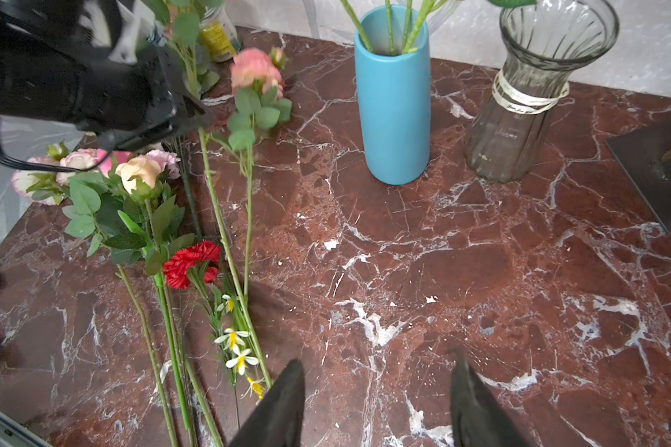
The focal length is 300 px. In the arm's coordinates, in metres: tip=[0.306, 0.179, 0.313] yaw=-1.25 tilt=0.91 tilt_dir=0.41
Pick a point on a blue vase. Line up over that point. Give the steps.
Blue vase: at (392, 79)
Spot straight below the gripper: (405, 360)
Gap right in the image ~ 0.003 m
Gap up in the image ~ 0.227 m
Image right, in the arm's axes = (cos(yaw), sin(yaw)) = (cos(-1.25), sin(-1.25)) = (0.315, -0.949)
Image up, in the arm's axes = (-sin(yaw), cos(yaw)) = (0.949, 0.315)
Move = gap right * image right + gap up * image up = 0.003 * (0.315, -0.949) + 0.227 * (0.949, 0.315) = (0.216, 0.069) m
Target = tip + move = (0.306, 0.179) + (0.216, 0.069) = (0.522, 0.248) m
Distance to move = sqrt(0.216**2 + 0.069**2) = 0.227 m
Lined up before moving (within 0.02 m)? 0.227 >= 0.02, so no
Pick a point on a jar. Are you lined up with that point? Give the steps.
Jar: at (506, 125)
Spot straight below the gripper: (405, 360)
Gap right in the image ~ 0.132 m
Gap up in the image ~ 0.232 m
Image right, in the arm's axes = (cos(yaw), sin(yaw)) = (cos(-1.25), sin(-1.25)) = (0.315, -0.949)
Image up, in the arm's axes = (-sin(yaw), cos(yaw)) = (0.949, 0.315)
Move = gap right * image right + gap up * image up = 0.132 * (0.315, -0.949) + 0.232 * (0.949, 0.315) = (0.262, -0.052) m
Target = tip + move = (0.306, 0.179) + (0.262, -0.052) = (0.568, 0.127) m
Distance to move = sqrt(0.262**2 + (-0.052)**2) = 0.267 m
Lined up (within 0.02 m)? 0.267 >= 0.02, so no
